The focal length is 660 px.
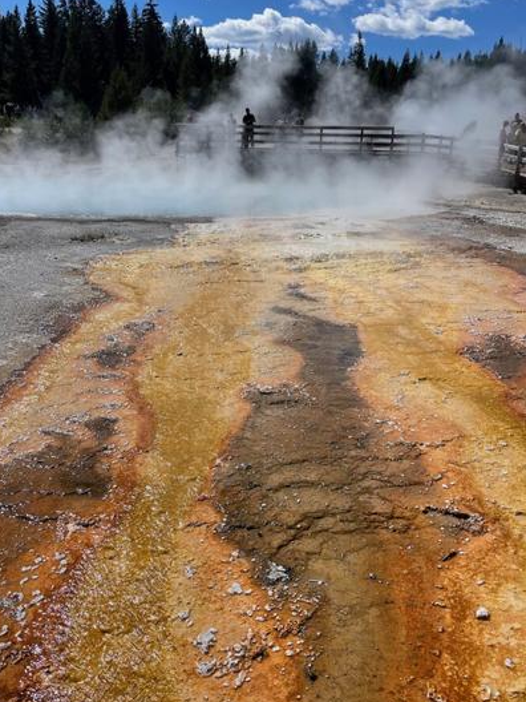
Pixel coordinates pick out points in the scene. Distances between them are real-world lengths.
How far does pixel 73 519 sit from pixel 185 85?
42263mm

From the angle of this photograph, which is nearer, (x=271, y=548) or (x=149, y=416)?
(x=271, y=548)

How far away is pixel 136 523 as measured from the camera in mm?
3701

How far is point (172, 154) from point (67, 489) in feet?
63.5

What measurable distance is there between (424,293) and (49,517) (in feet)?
17.3

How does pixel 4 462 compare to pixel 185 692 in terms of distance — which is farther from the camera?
pixel 4 462

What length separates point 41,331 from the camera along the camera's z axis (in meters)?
6.30

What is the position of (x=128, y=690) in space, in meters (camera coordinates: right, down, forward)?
(-0.55, 1.38, 2.70)

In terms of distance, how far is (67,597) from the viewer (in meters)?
3.16

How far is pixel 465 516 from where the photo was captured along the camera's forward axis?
374 centimetres

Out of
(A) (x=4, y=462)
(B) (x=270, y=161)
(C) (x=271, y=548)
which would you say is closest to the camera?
(C) (x=271, y=548)

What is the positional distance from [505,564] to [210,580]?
59.1 inches

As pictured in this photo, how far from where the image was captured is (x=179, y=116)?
3068 centimetres

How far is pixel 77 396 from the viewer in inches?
199

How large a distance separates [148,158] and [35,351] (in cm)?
1807

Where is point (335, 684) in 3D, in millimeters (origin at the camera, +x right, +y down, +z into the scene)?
(298, 1370, 2734)

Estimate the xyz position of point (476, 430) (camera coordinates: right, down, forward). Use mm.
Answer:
(1494, 553, 4622)

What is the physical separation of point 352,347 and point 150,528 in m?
2.99

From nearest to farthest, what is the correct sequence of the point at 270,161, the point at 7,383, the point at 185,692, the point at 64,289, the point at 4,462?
the point at 185,692 → the point at 4,462 → the point at 7,383 → the point at 64,289 → the point at 270,161

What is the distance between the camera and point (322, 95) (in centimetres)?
3194

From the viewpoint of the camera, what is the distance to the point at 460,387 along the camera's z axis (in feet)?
17.3

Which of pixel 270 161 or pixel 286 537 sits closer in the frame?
pixel 286 537

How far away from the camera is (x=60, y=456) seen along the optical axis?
4.27m
